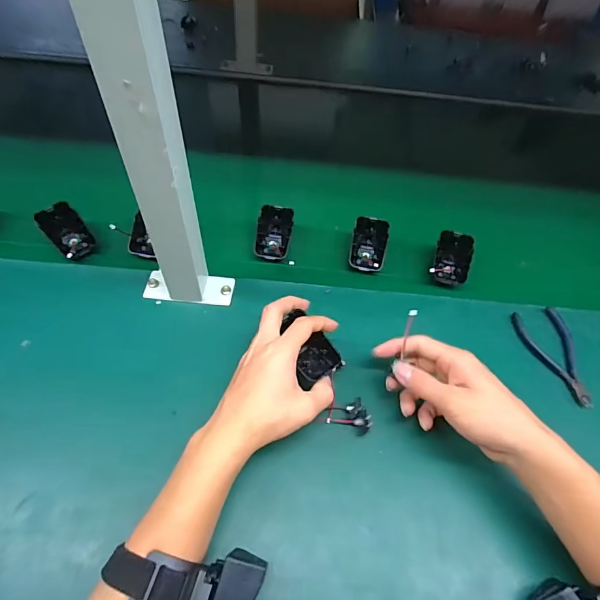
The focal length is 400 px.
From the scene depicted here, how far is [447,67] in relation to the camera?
83.1cm

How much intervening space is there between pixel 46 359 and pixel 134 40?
33.1 centimetres

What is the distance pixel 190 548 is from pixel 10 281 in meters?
0.355

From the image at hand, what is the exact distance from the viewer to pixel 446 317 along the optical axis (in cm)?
46.7

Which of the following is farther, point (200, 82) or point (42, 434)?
point (200, 82)

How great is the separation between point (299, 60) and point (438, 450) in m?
1.282

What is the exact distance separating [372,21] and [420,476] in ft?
4.271

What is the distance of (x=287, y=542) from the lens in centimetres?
32.5

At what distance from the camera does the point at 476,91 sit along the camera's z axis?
85.0 centimetres

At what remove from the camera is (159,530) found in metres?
0.276

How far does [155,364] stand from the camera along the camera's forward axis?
425 millimetres

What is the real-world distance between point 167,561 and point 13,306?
33.2 centimetres

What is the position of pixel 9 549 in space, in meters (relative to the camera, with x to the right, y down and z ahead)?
(-0.231, 0.198, 0.316)

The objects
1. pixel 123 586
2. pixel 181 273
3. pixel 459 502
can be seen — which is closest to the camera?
pixel 123 586

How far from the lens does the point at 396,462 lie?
0.369m

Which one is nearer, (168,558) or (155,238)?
(168,558)

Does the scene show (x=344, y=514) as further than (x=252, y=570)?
Yes

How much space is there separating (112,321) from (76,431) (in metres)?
0.122

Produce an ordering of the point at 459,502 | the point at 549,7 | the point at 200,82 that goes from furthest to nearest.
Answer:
the point at 549,7, the point at 200,82, the point at 459,502

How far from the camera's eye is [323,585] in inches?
12.28

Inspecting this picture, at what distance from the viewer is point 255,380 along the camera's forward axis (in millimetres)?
328

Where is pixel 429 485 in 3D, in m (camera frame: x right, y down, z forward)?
(0.116, 0.167, 0.358)

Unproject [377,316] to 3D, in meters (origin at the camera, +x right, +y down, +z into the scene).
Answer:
(0.090, 0.019, 0.463)
